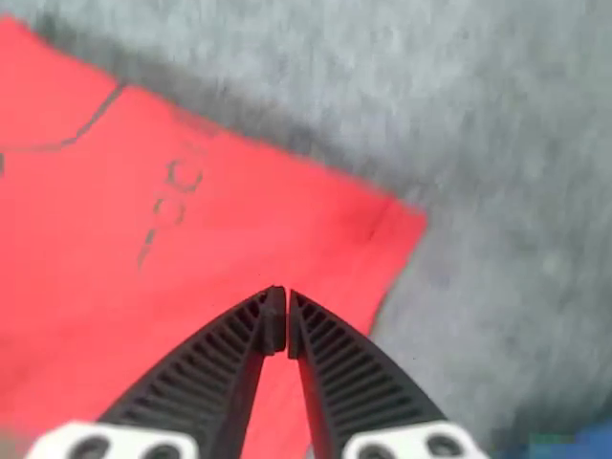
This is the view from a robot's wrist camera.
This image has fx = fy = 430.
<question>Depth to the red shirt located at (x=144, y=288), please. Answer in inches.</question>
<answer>6.9</answer>
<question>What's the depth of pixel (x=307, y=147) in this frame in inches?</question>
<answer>6.8</answer>
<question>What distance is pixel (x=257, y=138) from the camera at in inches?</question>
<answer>6.7</answer>
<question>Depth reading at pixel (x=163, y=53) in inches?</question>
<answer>6.4</answer>
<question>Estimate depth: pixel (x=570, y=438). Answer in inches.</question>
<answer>8.1</answer>
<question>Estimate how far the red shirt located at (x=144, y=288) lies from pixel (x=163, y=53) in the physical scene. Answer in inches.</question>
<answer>3.6</answer>
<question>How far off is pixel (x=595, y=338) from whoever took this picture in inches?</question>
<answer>7.5</answer>
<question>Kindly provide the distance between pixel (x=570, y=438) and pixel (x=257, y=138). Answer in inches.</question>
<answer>7.9</answer>
